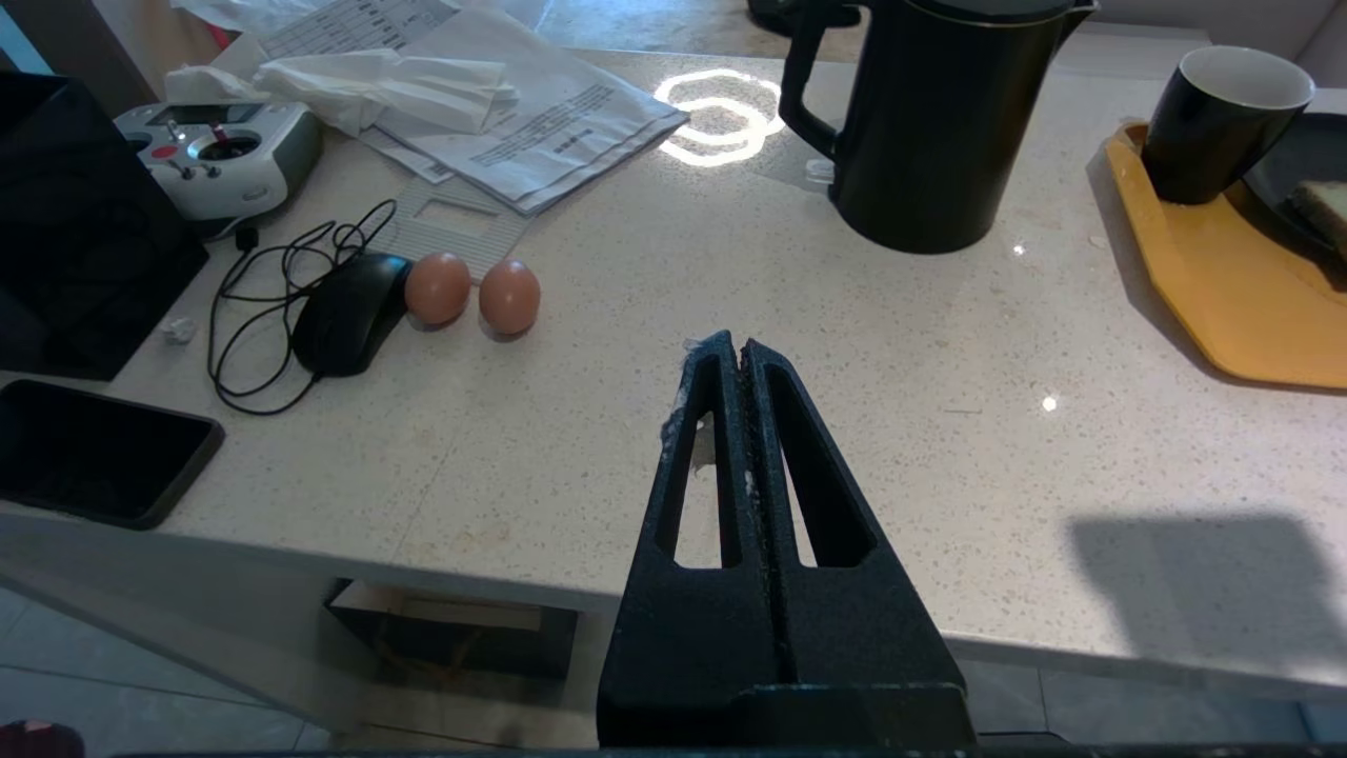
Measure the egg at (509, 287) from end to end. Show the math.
Actual span: about 5.5 cm
Edges: (509, 259), (509, 334)
Apparent span = 334 - 259 = 75 px
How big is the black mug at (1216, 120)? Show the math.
Actual span: about 9.3 cm
Edges: (1169, 80), (1260, 158)
Apparent span = sqrt((1260 - 1169)^2 + (158 - 80)^2) = 120 px
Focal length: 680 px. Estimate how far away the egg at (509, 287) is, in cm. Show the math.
Depth = focal length * actual span / apparent span = 680 * 5.5 / 75 = 49.9 cm
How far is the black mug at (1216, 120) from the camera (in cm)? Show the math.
Depth = focal length * actual span / apparent span = 680 * 9.3 / 120 = 52.7 cm
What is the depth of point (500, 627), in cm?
103.4
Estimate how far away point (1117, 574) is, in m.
0.388
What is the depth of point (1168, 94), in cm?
54.0
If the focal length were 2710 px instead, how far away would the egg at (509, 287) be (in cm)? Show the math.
Depth = focal length * actual span / apparent span = 2710 * 5.5 / 75 = 198.7 cm
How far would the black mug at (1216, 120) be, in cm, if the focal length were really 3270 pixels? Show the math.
Depth = focal length * actual span / apparent span = 3270 * 9.3 / 120 = 253.4 cm
